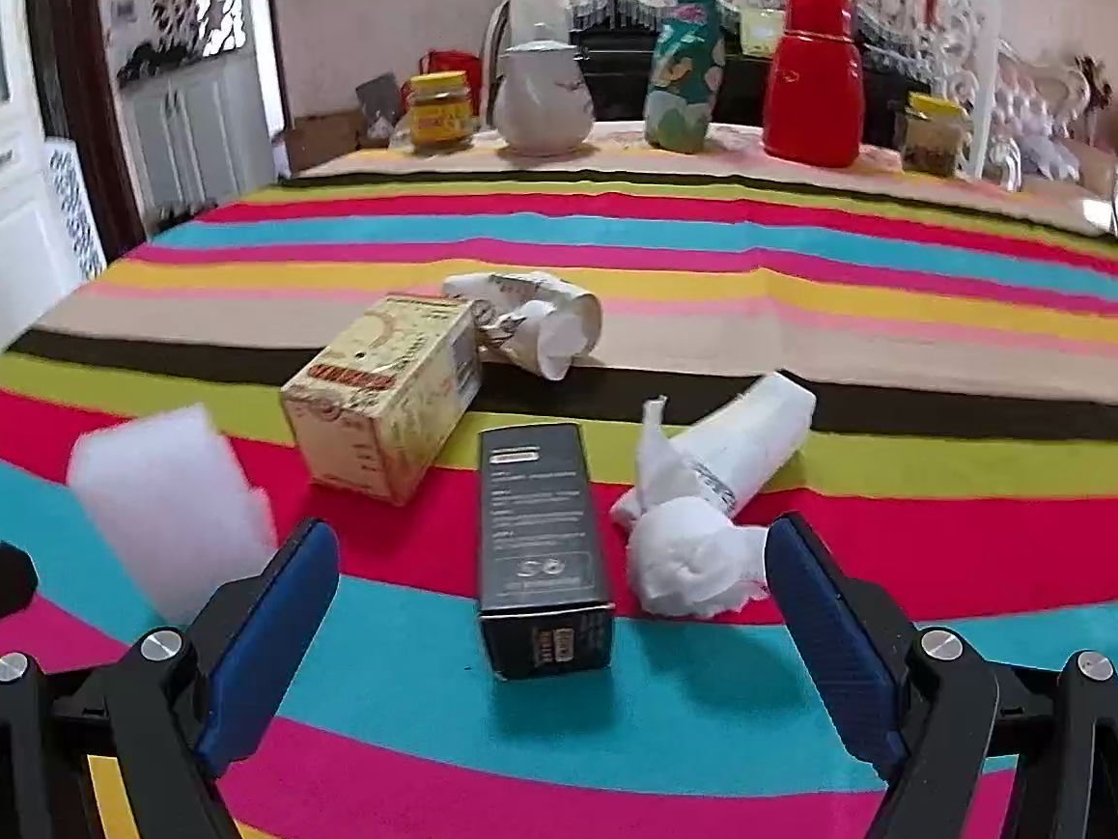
Q: If the yellow carton @ (386, 396) were nudged away from the picture's centre line, which way would it travel, right or left?
A: left
Q: Shove the white foam block @ (164, 502) away from the crushed paper cup: does it go left or right in this picture?
A: left
Q: If the photo were cut along a vertical line running between the white foam block @ (164, 502) and the crushed paper cup, which piece would hold the white foam block @ (164, 502), the left or right one?
A: left
Q: Treating the image as a 2D array with row 0 at the bottom, is the white foam block @ (164, 502) in a higher-numbered row than the crushed paper cup?
A: no
Q: Which side border of the image, left or right, has more space between it and the yellow carton @ (386, 396)?
A: right
